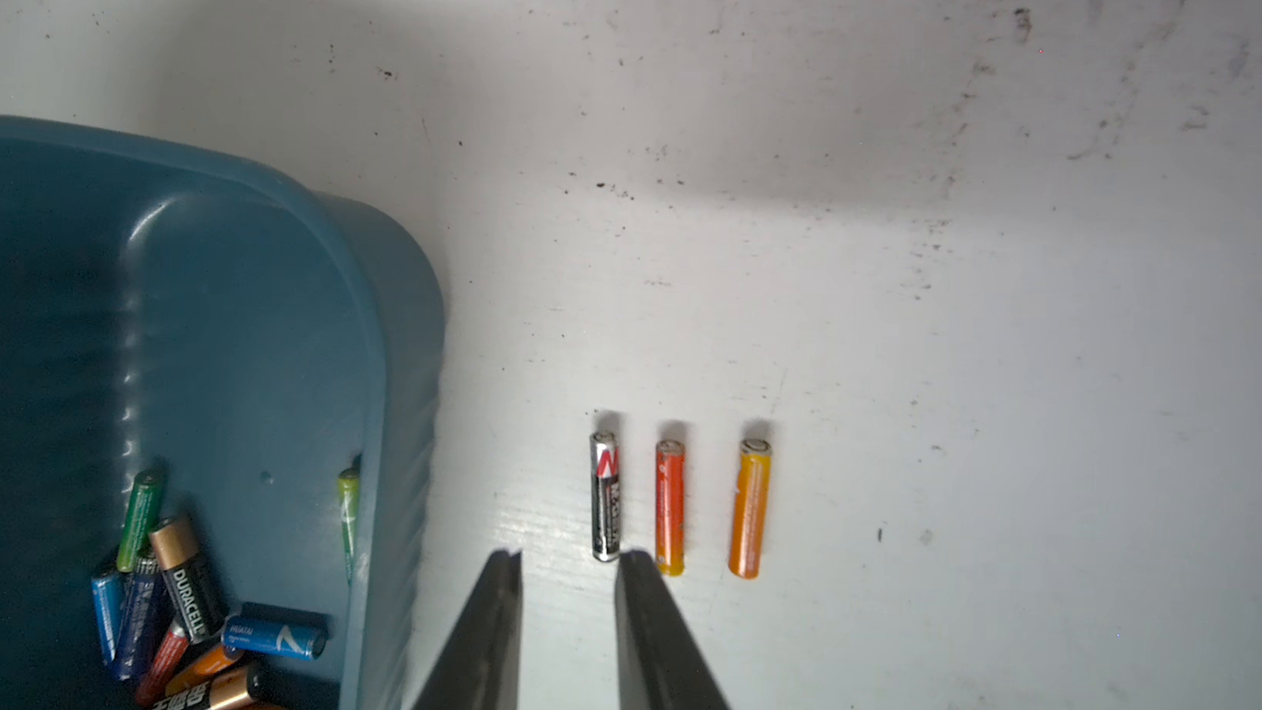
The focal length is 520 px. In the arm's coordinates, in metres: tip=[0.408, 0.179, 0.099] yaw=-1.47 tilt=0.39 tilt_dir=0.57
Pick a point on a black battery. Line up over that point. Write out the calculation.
Black battery: at (604, 496)
Spot straight below the gripper: (604, 407)
Gap right in the picture ≈ 0.001 m
Gap up in the picture ≈ -0.027 m
Picture right, in the arm's axes = (cos(yaw), sin(yaw)) = (cos(-1.47), sin(-1.47)) = (0.101, -0.995)
Picture up, in the arm's axes = (-sin(yaw), cos(yaw)) = (0.995, 0.101)
Move = gap right × picture right + gap up × picture up = 0.001 × (0.101, -0.995) + (-0.027) × (0.995, 0.101) = (-0.027, -0.004) m
Goal = tip + move = (0.408, 0.179) + (-0.027, -0.004) = (0.381, 0.175) m
Distance to move = √((-0.027)² + (-0.004)²) = 0.027 m
Already lined up (within 0.02 m)? 0.027 ≥ 0.02, so no
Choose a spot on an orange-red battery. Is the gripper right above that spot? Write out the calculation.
Orange-red battery: at (671, 507)
Spot straight below the gripper: (604, 407)
Gap right in the picture ≈ 0.023 m
Gap up in the picture ≈ -0.029 m
Picture right, in the arm's axes = (cos(yaw), sin(yaw)) = (cos(-1.47), sin(-1.47)) = (0.101, -0.995)
Picture up, in the arm's axes = (-sin(yaw), cos(yaw)) = (0.995, 0.101)
Move = gap right × picture right + gap up × picture up = 0.023 × (0.101, -0.995) + (-0.029) × (0.995, 0.101) = (-0.027, -0.026) m
Goal = tip + move = (0.408, 0.179) + (-0.027, -0.026) = (0.381, 0.153) m
Distance to move = √((-0.027)² + (-0.026)²) = 0.037 m
Lined up (within 0.02 m)? 0.037 ≥ 0.02, so no
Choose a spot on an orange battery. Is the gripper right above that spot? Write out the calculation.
Orange battery: at (751, 507)
Spot straight below the gripper: (604, 407)
Gap right in the picture ≈ 0.050 m
Gap up in the picture ≈ -0.026 m
Picture right, in the arm's axes = (cos(yaw), sin(yaw)) = (cos(-1.47), sin(-1.47)) = (0.101, -0.995)
Picture up, in the arm's axes = (-sin(yaw), cos(yaw)) = (0.995, 0.101)
Move = gap right × picture right + gap up × picture up = 0.050 × (0.101, -0.995) + (-0.026) × (0.995, 0.101) = (-0.021, -0.052) m
Goal = tip + move = (0.408, 0.179) + (-0.021, -0.052) = (0.387, 0.127) m
Distance to move = √((-0.021)² + (-0.052)²) = 0.056 m
Lined up (within 0.02 m)? 0.056 ≥ 0.02, so no
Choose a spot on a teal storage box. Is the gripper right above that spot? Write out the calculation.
Teal storage box: at (16, 306)
Spot straight below the gripper: (604, 407)
Gap right in the picture ≈ -0.206 m
Gap up in the picture ≈ 0.031 m
Picture right, in the arm's axes = (cos(yaw), sin(yaw)) = (cos(-1.47), sin(-1.47)) = (0.101, -0.995)
Picture up, in the arm's axes = (-sin(yaw), cos(yaw)) = (0.995, 0.101)
Move = gap right × picture right + gap up × picture up = -0.206 × (0.101, -0.995) + 0.031 × (0.995, 0.101) = (0.010, 0.208) m
Goal = tip + move = (0.408, 0.179) + (0.010, 0.208) = (0.418, 0.387) m
Distance to move = √(0.010² + 0.208²) = 0.208 m
Lined up (within 0.02 m)? 0.208 ≥ 0.02, so no
